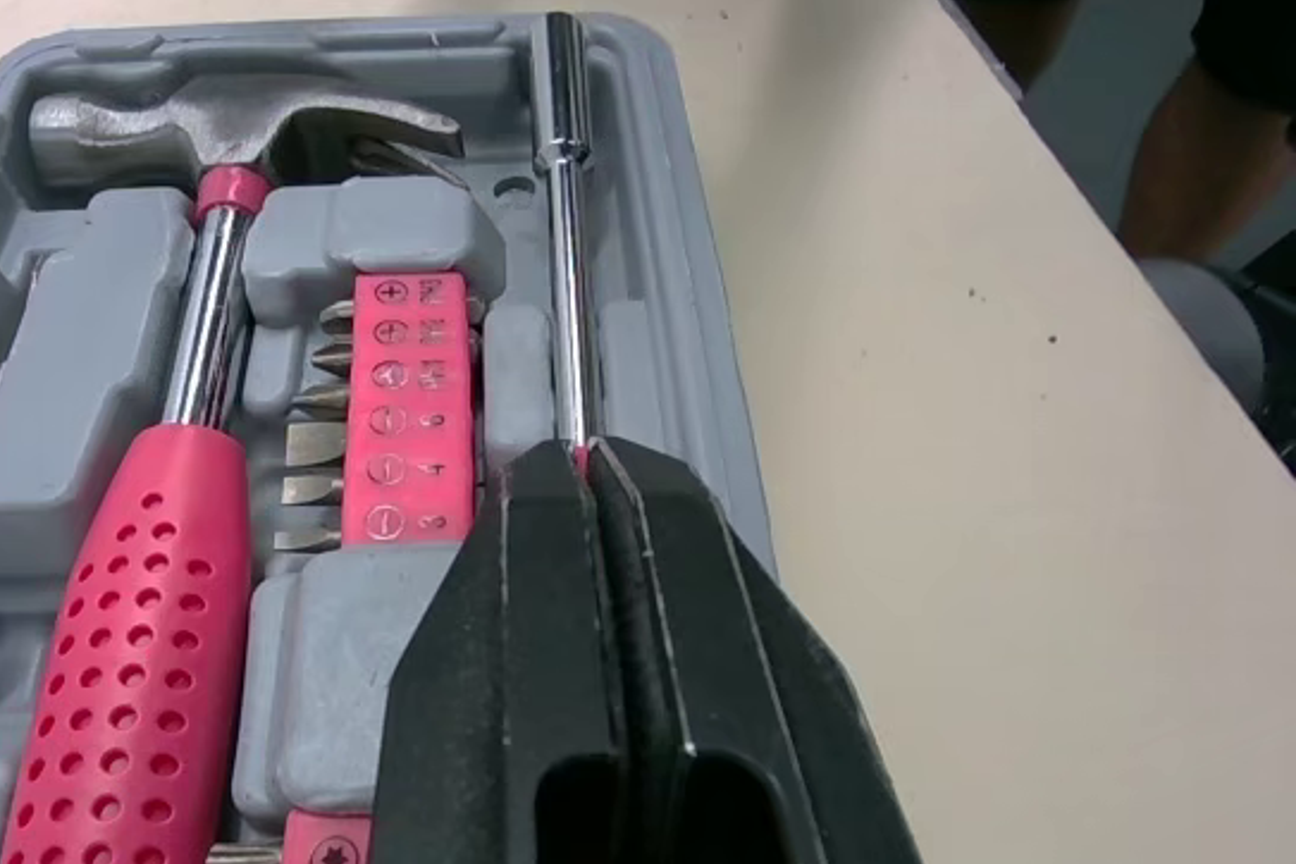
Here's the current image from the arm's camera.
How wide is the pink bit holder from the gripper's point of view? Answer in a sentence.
My estimate is 1.5 centimetres.
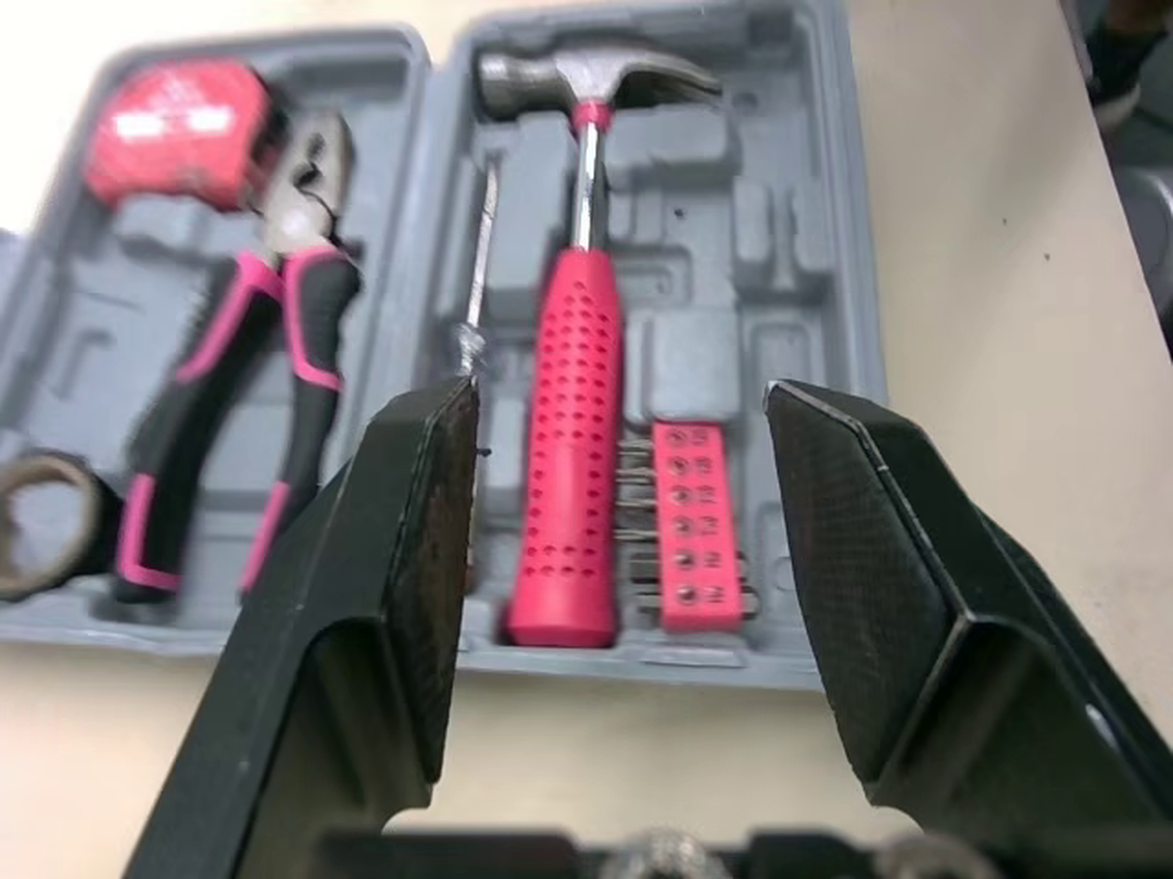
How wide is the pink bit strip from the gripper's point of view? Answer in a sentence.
My estimate is 1.7 centimetres.
